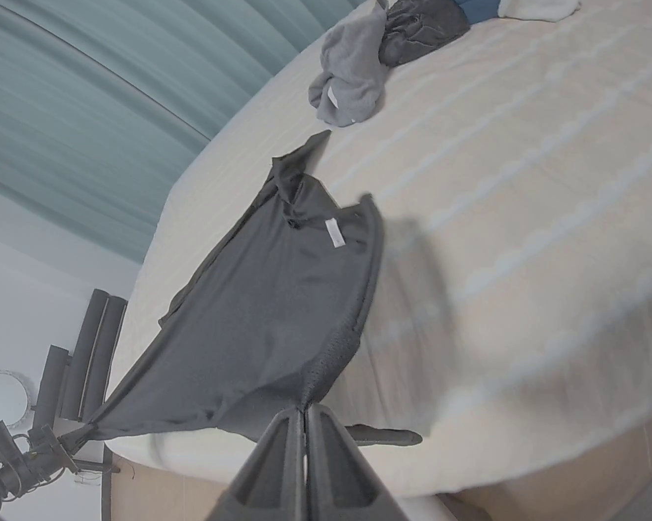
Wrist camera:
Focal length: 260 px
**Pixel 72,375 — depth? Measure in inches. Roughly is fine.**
Approximately 52 inches.

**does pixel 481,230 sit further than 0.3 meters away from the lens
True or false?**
False.

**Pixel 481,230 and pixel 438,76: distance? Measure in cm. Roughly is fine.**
Approximately 29 centimeters.

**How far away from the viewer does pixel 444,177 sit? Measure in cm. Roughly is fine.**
Approximately 26 centimeters.

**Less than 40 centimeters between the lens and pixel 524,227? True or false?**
True.

